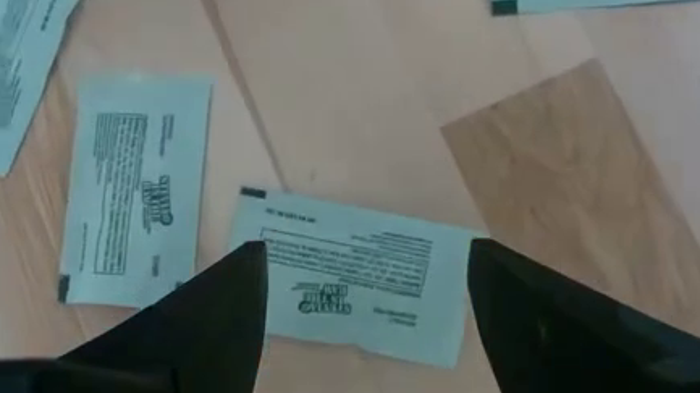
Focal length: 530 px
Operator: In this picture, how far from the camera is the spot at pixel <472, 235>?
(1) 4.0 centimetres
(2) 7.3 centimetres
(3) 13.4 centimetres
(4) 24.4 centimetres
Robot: (3) 13.4 centimetres
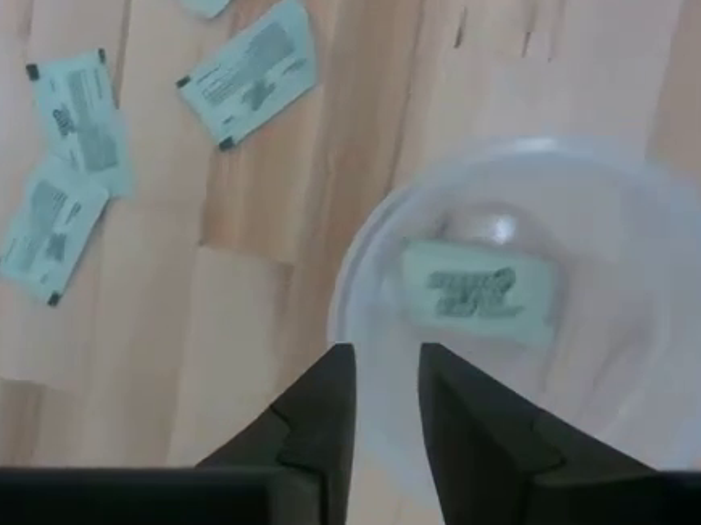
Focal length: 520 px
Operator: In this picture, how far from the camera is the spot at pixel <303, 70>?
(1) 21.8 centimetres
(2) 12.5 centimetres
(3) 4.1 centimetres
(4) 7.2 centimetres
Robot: (1) 21.8 centimetres
